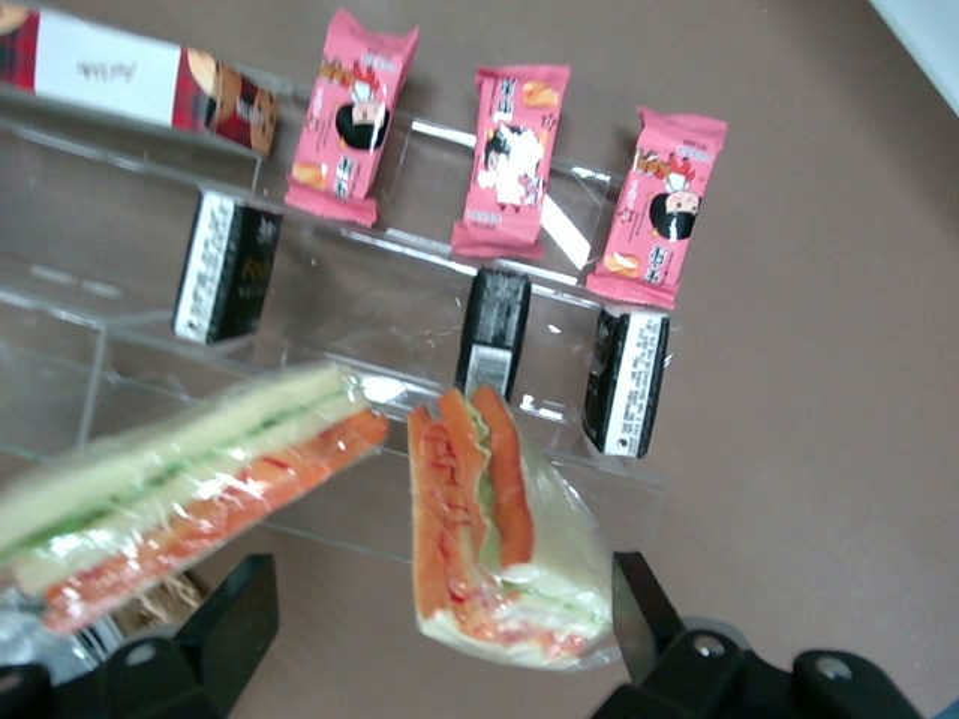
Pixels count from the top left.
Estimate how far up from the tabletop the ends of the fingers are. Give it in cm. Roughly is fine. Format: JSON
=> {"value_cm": 28}
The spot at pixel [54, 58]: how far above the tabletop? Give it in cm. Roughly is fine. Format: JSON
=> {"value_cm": 11}
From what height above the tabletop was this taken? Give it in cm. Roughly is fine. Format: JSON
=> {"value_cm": 43}
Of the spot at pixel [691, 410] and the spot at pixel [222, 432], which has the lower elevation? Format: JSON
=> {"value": "spot at pixel [691, 410]"}
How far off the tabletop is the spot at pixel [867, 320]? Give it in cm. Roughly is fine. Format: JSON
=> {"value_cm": 0}
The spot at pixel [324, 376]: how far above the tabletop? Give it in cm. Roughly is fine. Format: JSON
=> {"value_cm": 17}
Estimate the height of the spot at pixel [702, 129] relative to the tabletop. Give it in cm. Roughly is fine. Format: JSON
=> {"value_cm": 6}
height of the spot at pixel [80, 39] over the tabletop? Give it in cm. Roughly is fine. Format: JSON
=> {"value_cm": 11}
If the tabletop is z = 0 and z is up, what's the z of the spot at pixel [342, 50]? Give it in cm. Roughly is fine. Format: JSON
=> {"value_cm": 7}
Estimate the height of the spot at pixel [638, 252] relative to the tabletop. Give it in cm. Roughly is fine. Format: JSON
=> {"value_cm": 7}
